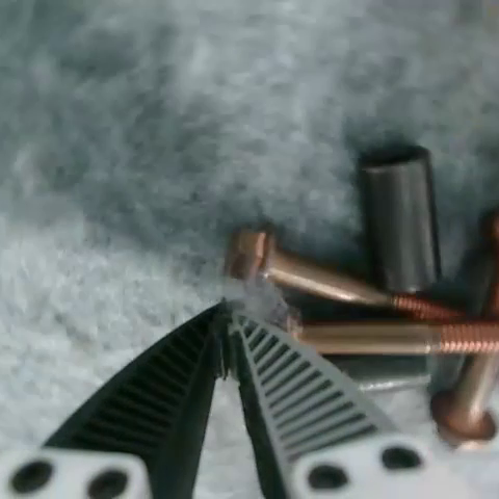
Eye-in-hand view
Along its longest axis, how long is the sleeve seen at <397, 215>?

3.9 centimetres

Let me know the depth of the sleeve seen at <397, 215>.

11.8 centimetres

